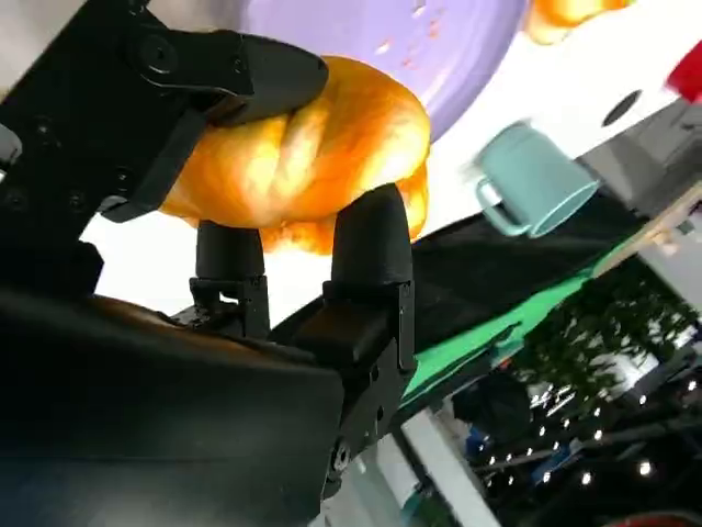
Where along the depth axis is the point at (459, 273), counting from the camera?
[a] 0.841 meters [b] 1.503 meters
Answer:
a
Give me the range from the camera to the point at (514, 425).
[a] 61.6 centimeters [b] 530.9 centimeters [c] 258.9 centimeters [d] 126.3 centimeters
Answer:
c
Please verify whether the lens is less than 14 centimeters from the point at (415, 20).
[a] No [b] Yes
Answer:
a
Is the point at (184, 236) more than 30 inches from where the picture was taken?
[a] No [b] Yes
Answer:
a
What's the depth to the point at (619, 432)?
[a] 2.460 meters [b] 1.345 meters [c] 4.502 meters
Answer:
c
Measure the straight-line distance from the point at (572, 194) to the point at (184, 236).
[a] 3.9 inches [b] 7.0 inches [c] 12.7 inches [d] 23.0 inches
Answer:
c
